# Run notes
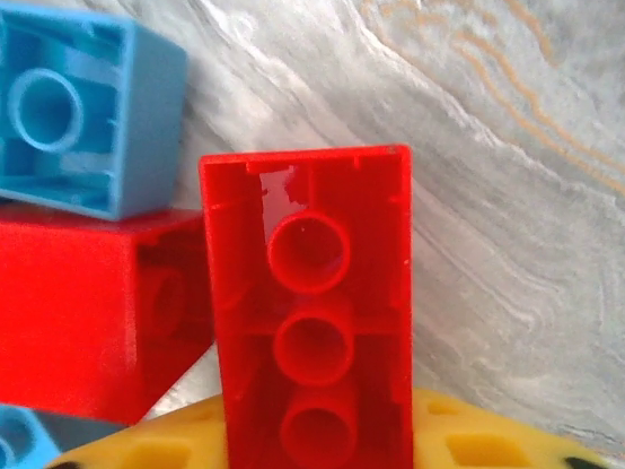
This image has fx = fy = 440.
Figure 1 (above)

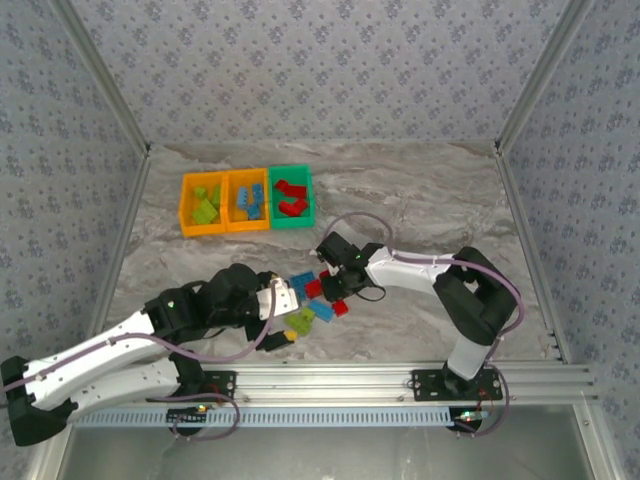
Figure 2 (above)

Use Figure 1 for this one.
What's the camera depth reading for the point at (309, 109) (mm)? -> It's roughly 88 millimetres from the lens.
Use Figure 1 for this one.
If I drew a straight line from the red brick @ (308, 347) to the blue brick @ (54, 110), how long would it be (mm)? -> About 62 millimetres apart.
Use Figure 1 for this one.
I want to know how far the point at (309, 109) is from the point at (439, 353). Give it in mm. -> It's about 57 millimetres.
